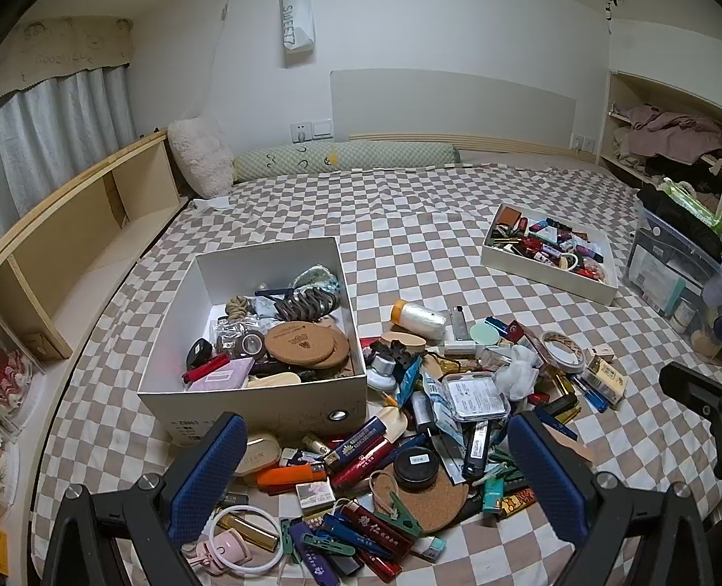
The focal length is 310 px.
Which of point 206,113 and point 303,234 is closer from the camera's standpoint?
point 303,234

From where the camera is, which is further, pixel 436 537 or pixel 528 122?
pixel 528 122

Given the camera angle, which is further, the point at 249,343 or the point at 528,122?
the point at 528,122

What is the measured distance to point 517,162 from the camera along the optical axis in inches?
45.56

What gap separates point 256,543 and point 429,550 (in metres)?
0.182

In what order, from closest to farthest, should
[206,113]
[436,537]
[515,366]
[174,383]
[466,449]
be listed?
1. [436,537]
2. [466,449]
3. [515,366]
4. [174,383]
5. [206,113]

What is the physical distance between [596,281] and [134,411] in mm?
906

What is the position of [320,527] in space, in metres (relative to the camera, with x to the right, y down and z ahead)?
(-0.043, 0.228, 0.242)

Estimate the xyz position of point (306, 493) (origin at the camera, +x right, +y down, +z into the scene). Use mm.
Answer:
(-62, 214, 283)

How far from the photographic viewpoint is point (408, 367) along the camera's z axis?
410 mm

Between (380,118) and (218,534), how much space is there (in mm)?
1372

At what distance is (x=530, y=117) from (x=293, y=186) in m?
1.125

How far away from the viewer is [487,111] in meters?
1.142

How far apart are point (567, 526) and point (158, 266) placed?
33.76 inches

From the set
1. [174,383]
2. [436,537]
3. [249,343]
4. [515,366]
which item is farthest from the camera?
[249,343]

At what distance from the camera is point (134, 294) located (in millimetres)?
584

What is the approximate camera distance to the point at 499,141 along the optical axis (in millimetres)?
1232

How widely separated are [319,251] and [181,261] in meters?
0.404

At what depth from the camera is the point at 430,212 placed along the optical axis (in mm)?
810

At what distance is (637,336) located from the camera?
0.426m

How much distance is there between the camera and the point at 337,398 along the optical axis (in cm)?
31.4

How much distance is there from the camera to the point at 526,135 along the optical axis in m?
1.209

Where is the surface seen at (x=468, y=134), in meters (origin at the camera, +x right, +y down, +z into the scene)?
(0.466, -0.722, 1.217)
